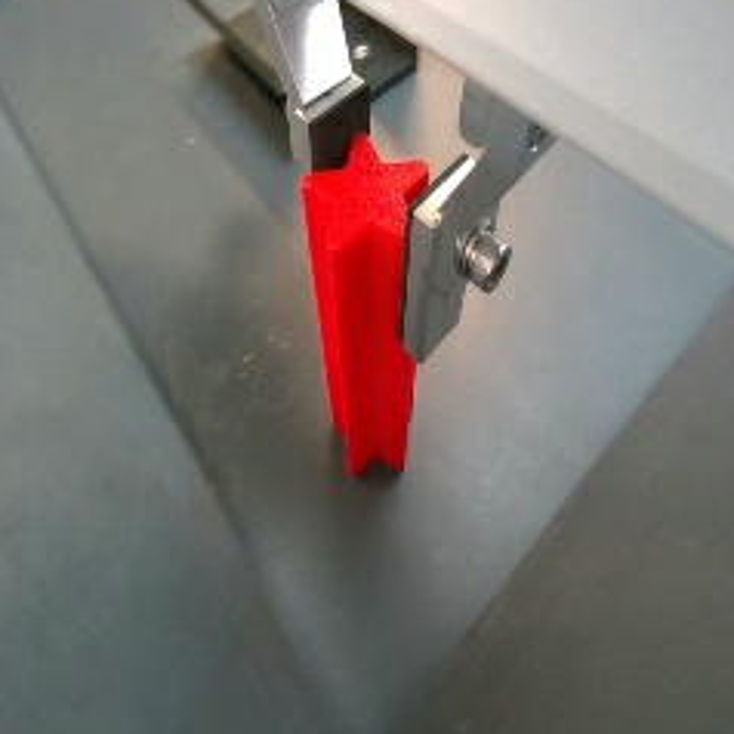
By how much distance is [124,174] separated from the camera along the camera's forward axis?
0.288 m

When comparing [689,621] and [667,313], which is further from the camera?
[667,313]

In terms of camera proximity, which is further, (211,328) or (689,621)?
(211,328)

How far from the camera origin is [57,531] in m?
0.142

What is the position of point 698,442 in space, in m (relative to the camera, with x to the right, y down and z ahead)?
(0.116, 0.020, 0.169)

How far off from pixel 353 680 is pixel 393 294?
106 millimetres

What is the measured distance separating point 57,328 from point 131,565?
0.095m

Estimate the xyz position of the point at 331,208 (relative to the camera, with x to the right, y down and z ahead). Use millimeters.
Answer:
(-10, -32, 129)

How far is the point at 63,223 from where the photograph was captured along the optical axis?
25.3 centimetres

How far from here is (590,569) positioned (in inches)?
6.15

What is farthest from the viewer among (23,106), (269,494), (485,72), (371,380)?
(23,106)

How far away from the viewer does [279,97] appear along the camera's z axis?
314 millimetres

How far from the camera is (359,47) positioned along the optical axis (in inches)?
12.45

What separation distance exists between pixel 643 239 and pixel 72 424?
10.74 inches

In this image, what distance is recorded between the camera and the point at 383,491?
0.656 feet

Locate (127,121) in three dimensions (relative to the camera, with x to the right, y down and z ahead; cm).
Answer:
(-15.6, -12.0, 31.0)

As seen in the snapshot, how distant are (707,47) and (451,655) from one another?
6.23 inches

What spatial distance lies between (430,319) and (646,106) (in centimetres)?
7.3

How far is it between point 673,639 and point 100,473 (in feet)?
0.585

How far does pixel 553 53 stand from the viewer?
69 mm

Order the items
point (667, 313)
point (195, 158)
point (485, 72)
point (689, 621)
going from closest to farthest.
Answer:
point (485, 72), point (689, 621), point (667, 313), point (195, 158)

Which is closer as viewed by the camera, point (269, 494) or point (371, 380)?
point (371, 380)

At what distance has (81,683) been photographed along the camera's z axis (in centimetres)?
12.1
